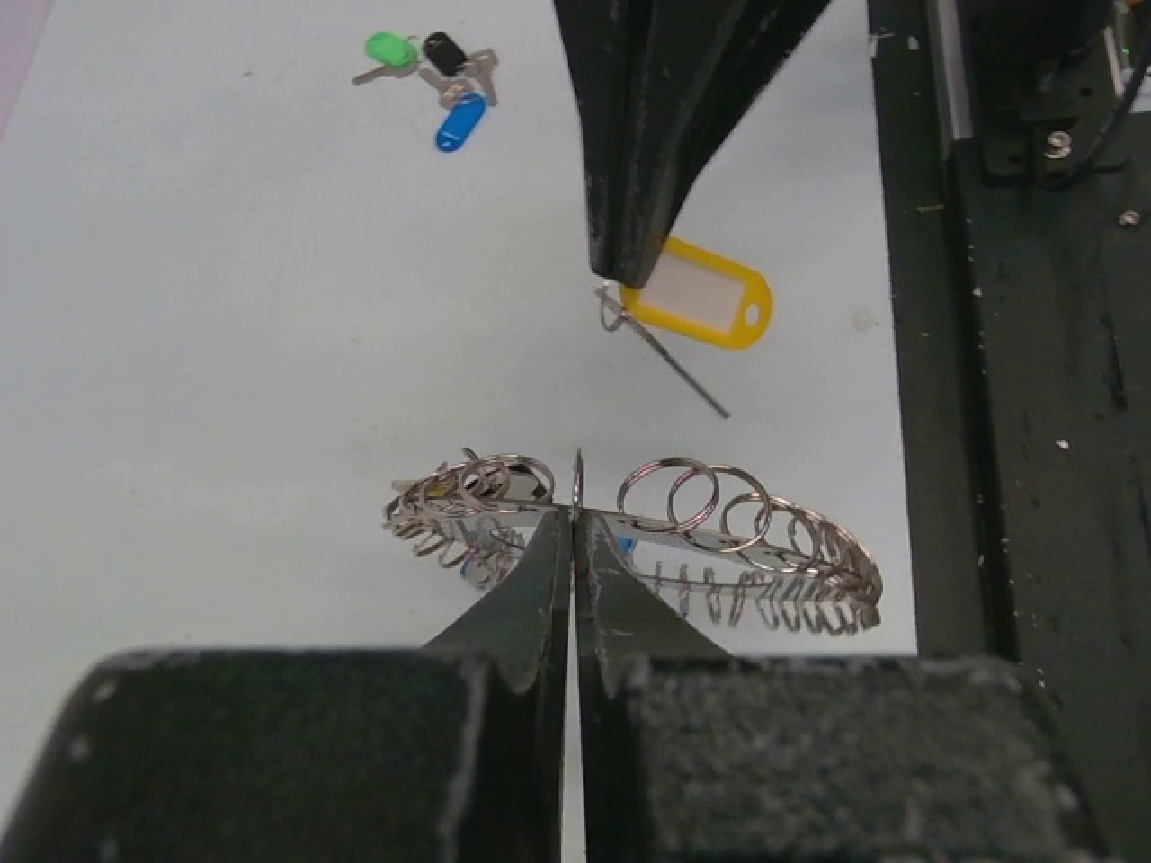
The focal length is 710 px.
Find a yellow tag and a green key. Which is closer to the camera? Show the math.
Yellow tag: pixel (702, 295), depth ≈ 18.2 cm
Green key: pixel (385, 45), depth ≈ 53.2 cm
Depths: 18.2 < 53.2
Answer: yellow tag
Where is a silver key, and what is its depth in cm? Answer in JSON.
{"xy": [481, 63], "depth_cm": 50.5}
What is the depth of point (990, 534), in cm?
34.0
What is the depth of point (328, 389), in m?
0.45
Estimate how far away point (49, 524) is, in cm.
46.4
